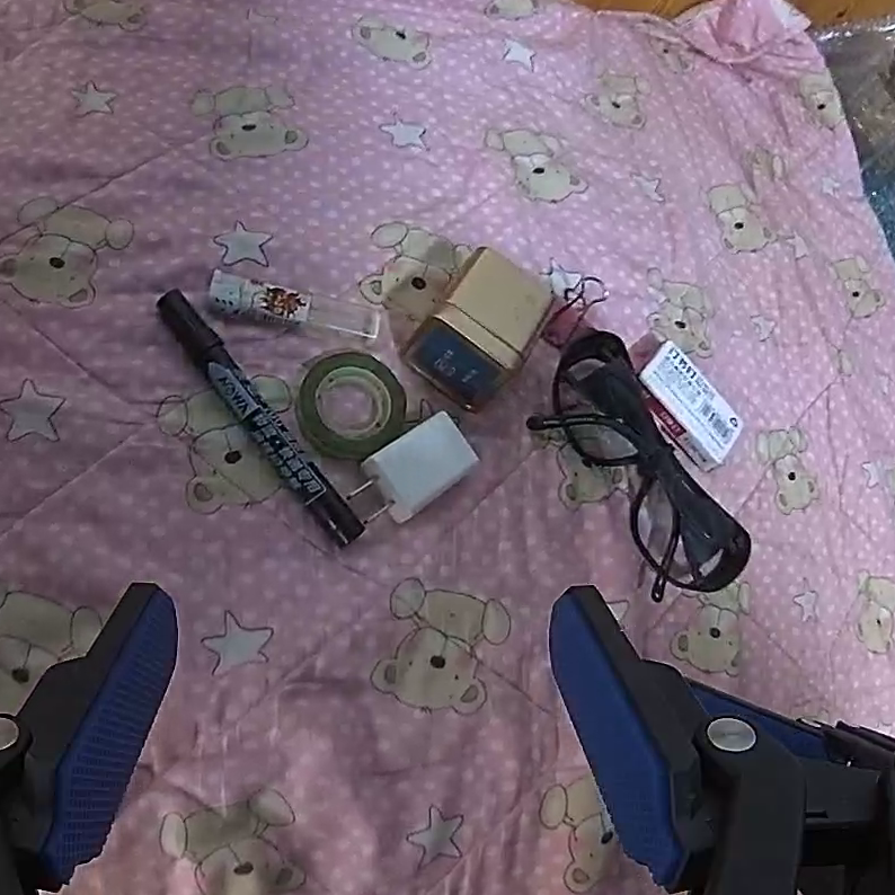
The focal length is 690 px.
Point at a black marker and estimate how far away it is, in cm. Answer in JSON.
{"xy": [183, 319], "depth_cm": 29.5}
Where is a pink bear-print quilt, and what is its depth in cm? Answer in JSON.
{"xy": [364, 884], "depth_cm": 24.0}
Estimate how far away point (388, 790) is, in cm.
25.7
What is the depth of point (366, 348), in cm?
32.7
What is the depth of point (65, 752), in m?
0.07
